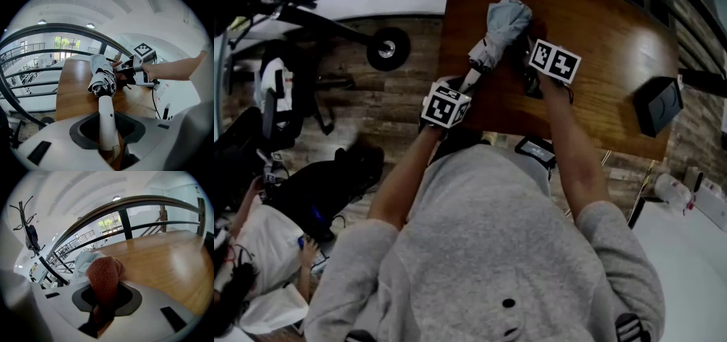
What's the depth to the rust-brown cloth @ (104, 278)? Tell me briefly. The rust-brown cloth @ (104, 278) sits about 7.1 cm away.
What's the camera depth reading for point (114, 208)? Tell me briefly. 28.4 cm.
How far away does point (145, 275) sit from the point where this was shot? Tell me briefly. Point (145, 275) sits about 11.7 cm away.
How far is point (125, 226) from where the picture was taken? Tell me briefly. Point (125, 226) sits about 36.3 cm away.
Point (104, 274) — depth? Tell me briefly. Somewhere near 7.2 cm.
